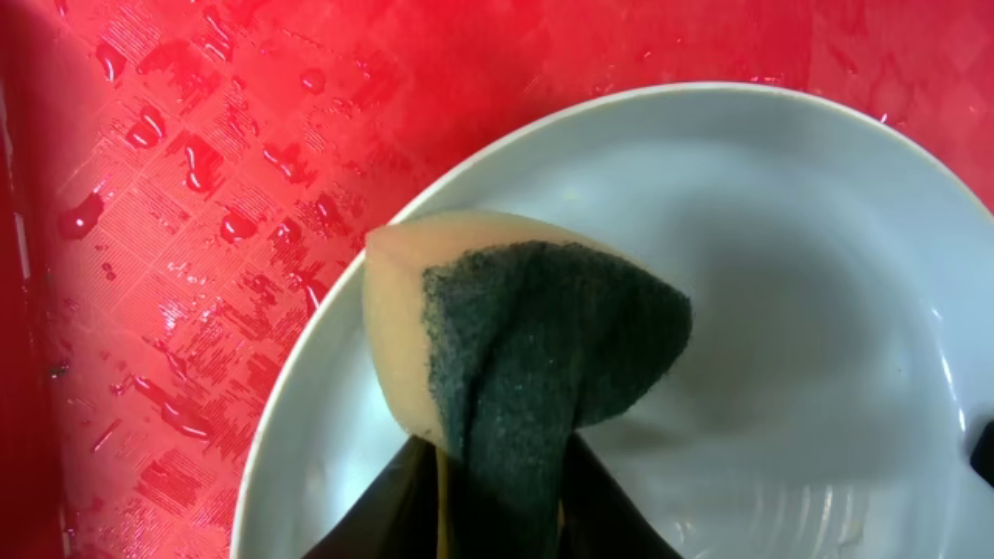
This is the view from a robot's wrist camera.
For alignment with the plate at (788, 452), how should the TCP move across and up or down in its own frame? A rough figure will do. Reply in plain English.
To center the plate at (788, 452) on the tool axis, the gripper moves 3 in right and 1 in down.
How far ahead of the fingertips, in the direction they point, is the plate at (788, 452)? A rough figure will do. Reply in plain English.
The along-axis distance from the fingertips to the plate works out to 1 in.
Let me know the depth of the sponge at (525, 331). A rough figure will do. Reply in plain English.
The sponge lies at roughly 3 in from the camera.
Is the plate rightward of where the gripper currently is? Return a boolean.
true
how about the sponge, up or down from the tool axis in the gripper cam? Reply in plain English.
Pointing the TCP at the sponge means moving it in the image up.
